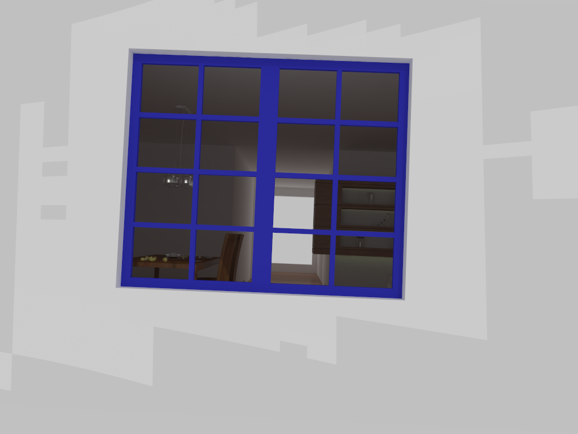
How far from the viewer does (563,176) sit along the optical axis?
294 centimetres

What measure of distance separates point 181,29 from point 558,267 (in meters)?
2.63

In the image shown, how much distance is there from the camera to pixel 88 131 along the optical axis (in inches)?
118

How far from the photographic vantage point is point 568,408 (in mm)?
2883

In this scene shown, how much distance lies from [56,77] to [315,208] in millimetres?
5161

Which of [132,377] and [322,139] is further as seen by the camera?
[322,139]

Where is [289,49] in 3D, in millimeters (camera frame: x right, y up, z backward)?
(5, 999, -2989)

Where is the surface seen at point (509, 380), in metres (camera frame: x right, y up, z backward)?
(1.28, -0.94, -2.89)

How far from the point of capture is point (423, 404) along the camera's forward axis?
2.90 m

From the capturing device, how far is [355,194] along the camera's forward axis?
8085 millimetres

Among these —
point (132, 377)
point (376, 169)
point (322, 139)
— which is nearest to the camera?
point (132, 377)

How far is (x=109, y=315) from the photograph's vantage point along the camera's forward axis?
294 cm

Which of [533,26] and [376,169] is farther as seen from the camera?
[376,169]

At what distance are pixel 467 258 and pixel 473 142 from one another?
0.69m

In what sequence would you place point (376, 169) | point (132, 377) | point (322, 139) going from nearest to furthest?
point (132, 377) → point (322, 139) → point (376, 169)

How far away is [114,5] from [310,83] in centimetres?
212

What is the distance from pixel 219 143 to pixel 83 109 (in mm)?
5108

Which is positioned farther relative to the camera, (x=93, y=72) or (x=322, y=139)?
(x=322, y=139)

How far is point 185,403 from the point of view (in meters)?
2.92

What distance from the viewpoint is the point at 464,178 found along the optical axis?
2.94m

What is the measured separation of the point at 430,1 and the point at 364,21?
1.34 feet

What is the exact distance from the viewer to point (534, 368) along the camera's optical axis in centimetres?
290

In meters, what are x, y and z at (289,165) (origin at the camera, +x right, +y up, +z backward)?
(0.02, 1.05, -10.25)
